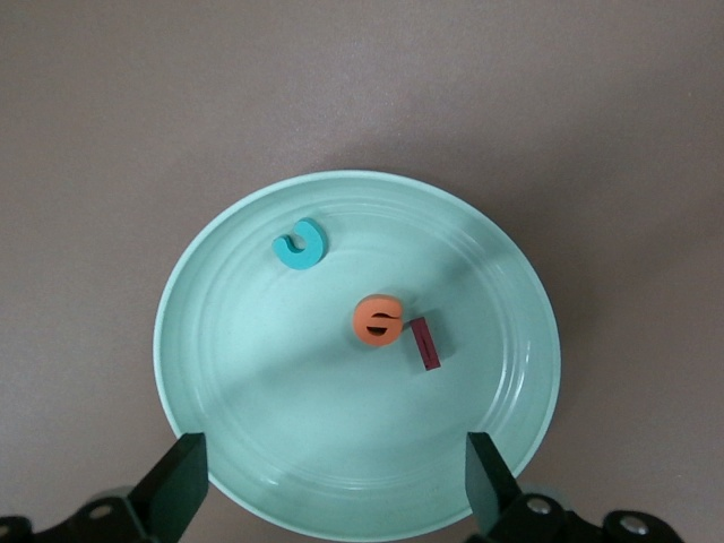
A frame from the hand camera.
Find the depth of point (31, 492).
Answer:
26.8 cm
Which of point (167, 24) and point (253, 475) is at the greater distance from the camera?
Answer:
Point (253, 475)
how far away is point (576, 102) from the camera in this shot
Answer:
19.9 cm
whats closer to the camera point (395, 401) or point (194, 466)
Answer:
Point (194, 466)
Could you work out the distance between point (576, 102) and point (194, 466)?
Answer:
21.5 cm
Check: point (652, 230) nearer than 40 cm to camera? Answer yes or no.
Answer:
Yes
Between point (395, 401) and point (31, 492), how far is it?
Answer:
23.4 cm
